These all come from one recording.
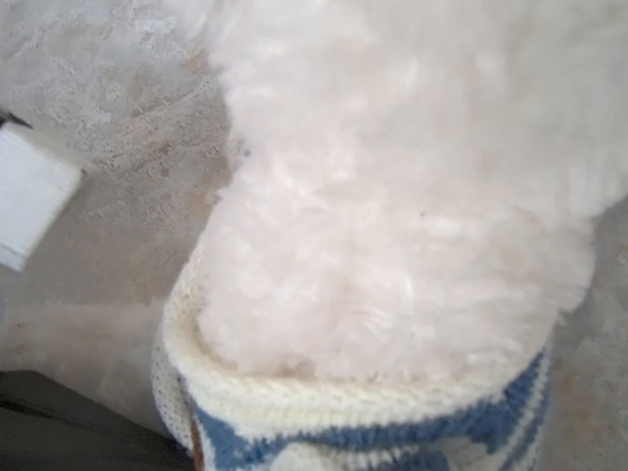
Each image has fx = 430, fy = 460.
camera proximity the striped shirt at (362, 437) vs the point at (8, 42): the striped shirt at (362, 437)
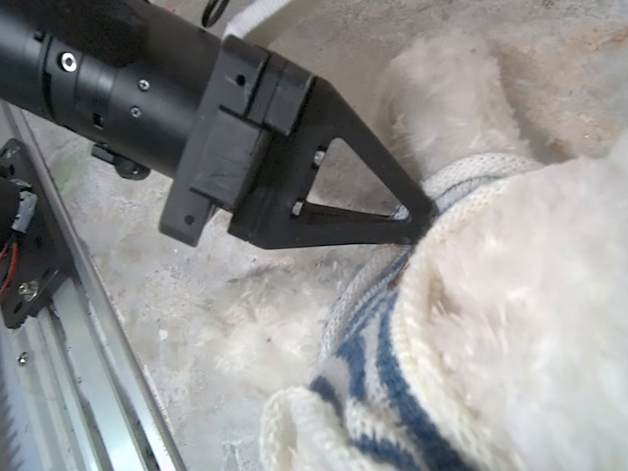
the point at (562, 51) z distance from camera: 21.6 centimeters
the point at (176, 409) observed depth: 27.6 centimeters
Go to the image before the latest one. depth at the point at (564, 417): 13.7 centimeters
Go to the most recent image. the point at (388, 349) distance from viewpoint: 9.2 centimeters
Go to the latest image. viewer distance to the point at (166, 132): 16.0 centimeters
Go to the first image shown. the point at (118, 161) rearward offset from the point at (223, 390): 17.1 centimeters
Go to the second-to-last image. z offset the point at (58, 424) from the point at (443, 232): 6.8 centimeters
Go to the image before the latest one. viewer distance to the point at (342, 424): 7.2 centimeters
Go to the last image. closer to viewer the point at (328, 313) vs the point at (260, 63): the point at (260, 63)
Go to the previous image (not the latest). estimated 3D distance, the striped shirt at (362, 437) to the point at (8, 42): 37.8 centimeters
